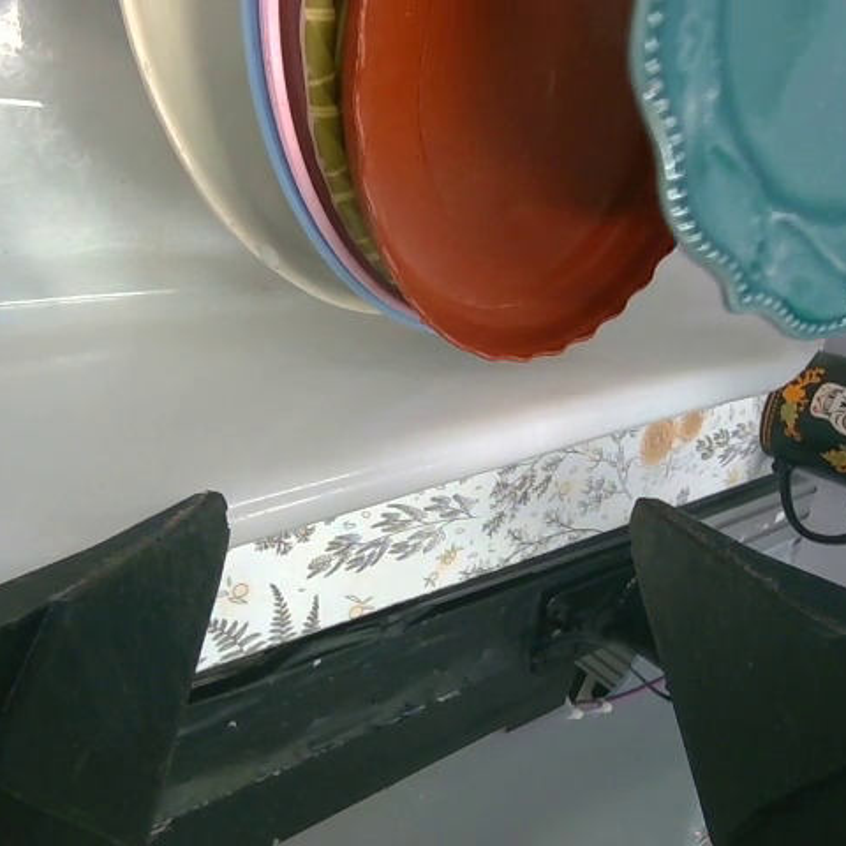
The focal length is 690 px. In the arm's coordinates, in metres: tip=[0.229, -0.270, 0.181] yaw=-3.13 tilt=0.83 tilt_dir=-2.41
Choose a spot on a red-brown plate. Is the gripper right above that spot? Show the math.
Red-brown plate: pixel (501, 148)
Going straight down, the gripper lands at: (327, 453)
Offset right in the image ≈ 0.080 m
Offset up in the image ≈ 0.074 m
Image right, in the arm's axes = (cos(yaw), sin(yaw)) = (cos(-3.13), sin(-3.13)) = (-1.000, -0.012)
Image up, in the arm's axes = (-sin(yaw), cos(yaw)) = (0.012, -1.000)
Move = offset right · image right + offset up · image up = 0.080 · (-1.000, -0.012) + 0.074 · (0.012, -1.000) = (-0.079, -0.075) m
Goal = tip + move = (0.229, -0.270) + (-0.079, -0.075) = (0.150, -0.345) m
Distance to move = √((-0.079)² + (-0.075)²) = 0.109 m
Lined up (within 0.02 m)? 0.109 ≥ 0.02, so no
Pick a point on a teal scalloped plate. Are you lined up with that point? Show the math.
Teal scalloped plate: pixel (825, 127)
Going straight down, the gripper lands at: (327, 453)
Offset right in the image ≈ 0.135 m
Offset up in the image ≈ 0.080 m
Image right, in the arm's axes = (cos(yaw), sin(yaw)) = (cos(-3.13), sin(-3.13)) = (-1.000, -0.012)
Image up, in the arm's axes = (-sin(yaw), cos(yaw)) = (0.012, -1.000)
Move = offset right · image right + offset up · image up = 0.135 · (-1.000, -0.012) + 0.080 · (0.012, -1.000) = (-0.134, -0.082) m
Goal = tip + move = (0.229, -0.270) + (-0.134, -0.082) = (0.095, -0.352) m
Distance to move = √((-0.134)² + (-0.082)²) = 0.157 m
Lined up (within 0.02 m)? 0.157 ≥ 0.02, so no
